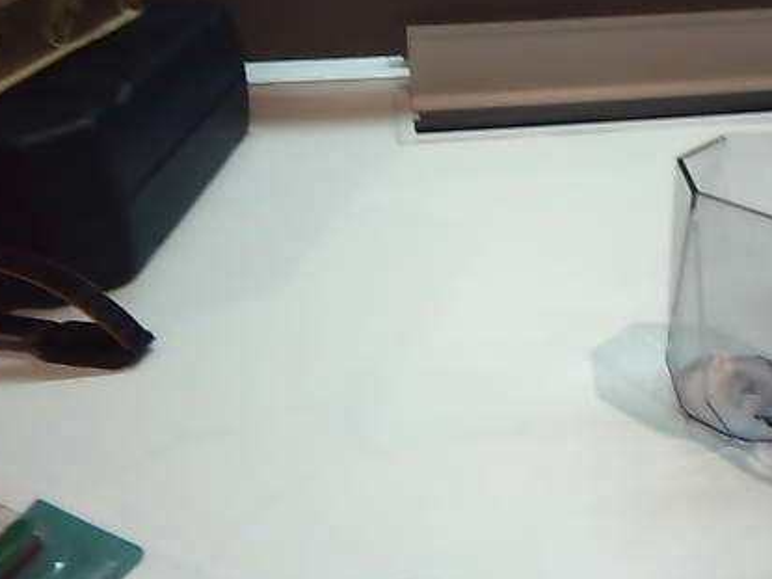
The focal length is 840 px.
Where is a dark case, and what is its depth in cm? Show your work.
Pixel: (82, 164)
Edges: (31, 79), (142, 266)
Apparent span = sqrt((142 - 31)**2 + (266 - 79)**2) = 217 px
True span ~ 10.9 cm
Depth = focal length * true span / apparent span = 840 * 10.9 / 217 = 42.2 cm
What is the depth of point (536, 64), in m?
0.689
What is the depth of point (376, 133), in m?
0.621
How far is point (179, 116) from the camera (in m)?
0.483
